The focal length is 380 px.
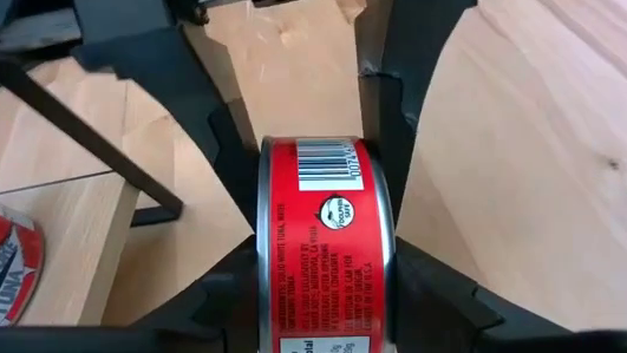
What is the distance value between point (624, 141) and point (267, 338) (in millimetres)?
162

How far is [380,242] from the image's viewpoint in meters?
0.088

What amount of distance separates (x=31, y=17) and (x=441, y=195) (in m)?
0.156

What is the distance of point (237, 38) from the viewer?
296mm

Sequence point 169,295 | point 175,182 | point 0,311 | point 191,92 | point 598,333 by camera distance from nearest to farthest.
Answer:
point 598,333 < point 191,92 < point 0,311 < point 169,295 < point 175,182

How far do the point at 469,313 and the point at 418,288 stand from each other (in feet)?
0.050

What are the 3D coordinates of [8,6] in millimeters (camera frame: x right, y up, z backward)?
(-61, 34, -73)

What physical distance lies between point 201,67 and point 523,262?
13.4cm

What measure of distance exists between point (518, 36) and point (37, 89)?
0.224 m

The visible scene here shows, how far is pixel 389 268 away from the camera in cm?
8.8

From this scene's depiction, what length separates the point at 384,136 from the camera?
10.2 cm

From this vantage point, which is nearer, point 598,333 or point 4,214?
point 598,333

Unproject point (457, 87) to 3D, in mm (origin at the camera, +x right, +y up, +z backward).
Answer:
(73, 45, -200)

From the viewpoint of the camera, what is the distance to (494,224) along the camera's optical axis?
0.158 m

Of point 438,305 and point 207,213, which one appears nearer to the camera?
point 438,305

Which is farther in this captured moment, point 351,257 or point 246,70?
point 246,70

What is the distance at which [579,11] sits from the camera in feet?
0.651

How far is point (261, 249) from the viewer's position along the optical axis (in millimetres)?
85

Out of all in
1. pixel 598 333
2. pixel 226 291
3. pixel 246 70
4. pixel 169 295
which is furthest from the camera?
pixel 246 70

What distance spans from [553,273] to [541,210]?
2.5cm

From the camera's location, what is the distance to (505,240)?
6.05 inches

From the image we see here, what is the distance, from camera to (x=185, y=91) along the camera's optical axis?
0.091m

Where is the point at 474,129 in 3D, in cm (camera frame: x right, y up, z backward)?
(7.5, 2.2, -18.4)
